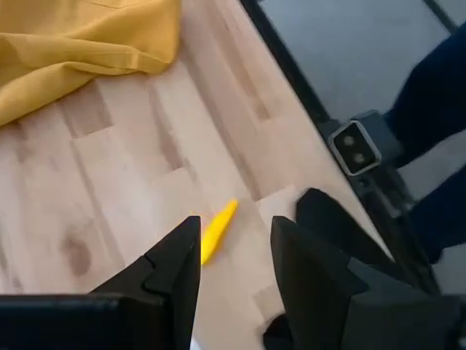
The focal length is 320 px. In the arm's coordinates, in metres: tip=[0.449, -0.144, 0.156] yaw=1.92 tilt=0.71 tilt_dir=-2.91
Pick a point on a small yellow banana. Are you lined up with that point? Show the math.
Small yellow banana: at (216, 228)
Where the gripper would land if lowered vertically: (205, 269)
Offset right in the image ≈ 0.008 m
Offset up in the image ≈ 0.032 m
Image right, in the arm's axes = (cos(yaw), sin(yaw)) = (cos(1.92), sin(1.92)) = (-0.342, 0.940)
Image up, in the arm's axes = (-sin(yaw), cos(yaw)) = (-0.940, -0.342)
Move = offset right * image right + offset up * image up = 0.008 * (-0.342, 0.940) + 0.032 * (-0.940, -0.342) = (-0.033, -0.003) m
Target = tip + move = (0.449, -0.144) + (-0.033, -0.003) = (0.416, -0.147) m
Length of the move = sqrt((-0.033)^2 + (-0.003)^2) = 0.033 m
Lined up (within 0.02 m)? 0.033 >= 0.02, so no
